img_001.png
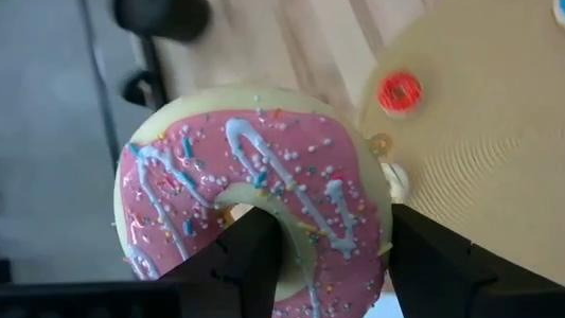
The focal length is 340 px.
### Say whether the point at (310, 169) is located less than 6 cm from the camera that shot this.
no

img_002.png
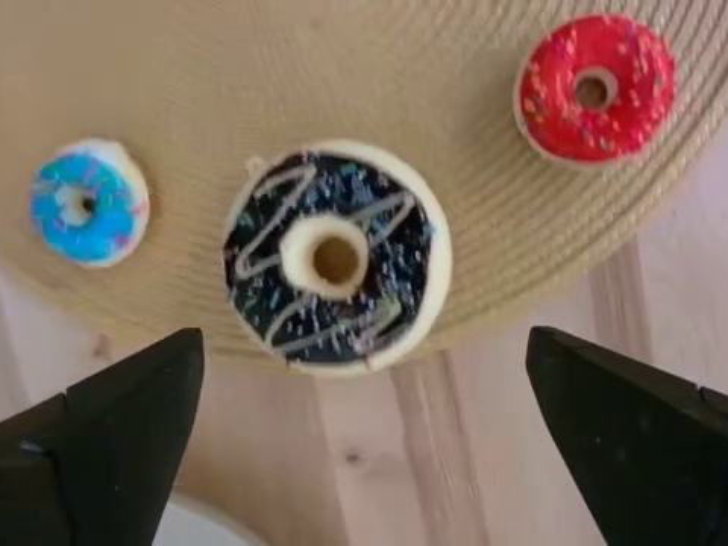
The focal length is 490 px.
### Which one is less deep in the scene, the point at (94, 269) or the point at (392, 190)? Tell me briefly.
The nearer one is the point at (392, 190).

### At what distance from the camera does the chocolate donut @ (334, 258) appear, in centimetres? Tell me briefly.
Depth: 17.5 cm.

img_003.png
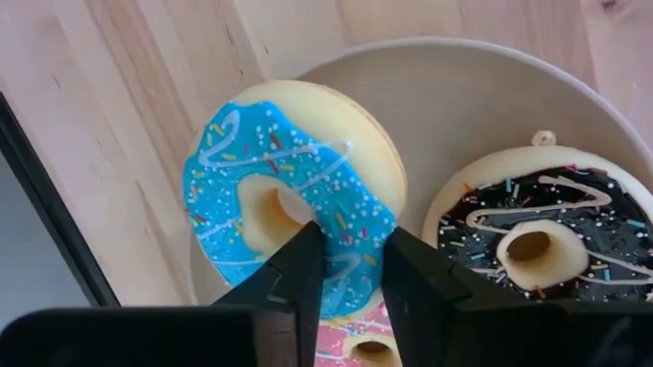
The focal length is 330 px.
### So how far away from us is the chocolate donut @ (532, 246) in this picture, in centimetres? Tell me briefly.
It's about 13.2 cm away.

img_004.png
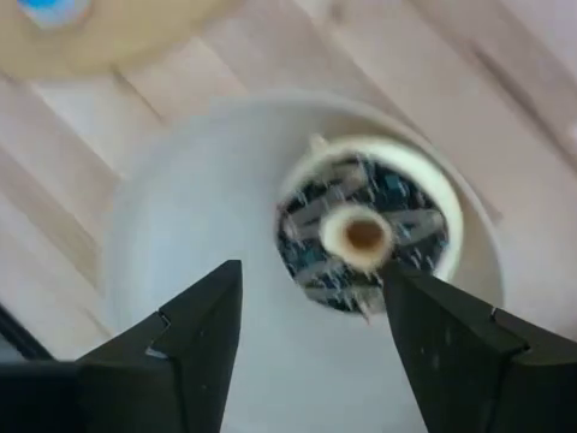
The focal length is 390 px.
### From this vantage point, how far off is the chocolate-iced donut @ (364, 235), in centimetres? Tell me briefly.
About 16.8 cm from the camera.

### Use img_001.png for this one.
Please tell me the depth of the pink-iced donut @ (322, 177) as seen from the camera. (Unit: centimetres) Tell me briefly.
Somewhere near 7.9 cm.

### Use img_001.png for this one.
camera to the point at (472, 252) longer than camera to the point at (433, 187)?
no

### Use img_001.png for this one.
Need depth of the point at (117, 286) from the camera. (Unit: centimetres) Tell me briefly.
I'd say 3.6 cm.

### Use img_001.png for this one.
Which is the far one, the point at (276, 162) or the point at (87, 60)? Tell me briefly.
The point at (87, 60) is farther.

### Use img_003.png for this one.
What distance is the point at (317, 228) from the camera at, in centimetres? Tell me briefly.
It's roughly 9.7 cm from the lens.

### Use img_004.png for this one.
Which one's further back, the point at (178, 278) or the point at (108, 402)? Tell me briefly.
The point at (178, 278) is the farther one.

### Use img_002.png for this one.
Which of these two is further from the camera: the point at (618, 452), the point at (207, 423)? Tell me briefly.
The farther one is the point at (207, 423).

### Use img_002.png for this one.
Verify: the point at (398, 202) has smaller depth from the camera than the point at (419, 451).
yes

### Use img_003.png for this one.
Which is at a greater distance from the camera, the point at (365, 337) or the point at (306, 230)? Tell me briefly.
It would be the point at (365, 337).

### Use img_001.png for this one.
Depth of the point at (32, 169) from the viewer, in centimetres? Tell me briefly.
It's 225.6 cm away.

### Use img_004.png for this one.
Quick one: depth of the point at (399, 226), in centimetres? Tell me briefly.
Maybe 15.9 cm.

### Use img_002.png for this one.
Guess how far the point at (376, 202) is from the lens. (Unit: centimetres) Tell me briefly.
16.2 cm from the camera.

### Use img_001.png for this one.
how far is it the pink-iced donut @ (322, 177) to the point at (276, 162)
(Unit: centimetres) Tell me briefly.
Around 1.1 cm.

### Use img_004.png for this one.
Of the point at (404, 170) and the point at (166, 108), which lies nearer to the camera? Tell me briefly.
The point at (404, 170) is closer.

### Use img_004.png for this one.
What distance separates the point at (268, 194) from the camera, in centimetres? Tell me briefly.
I'd estimate 19.6 cm.

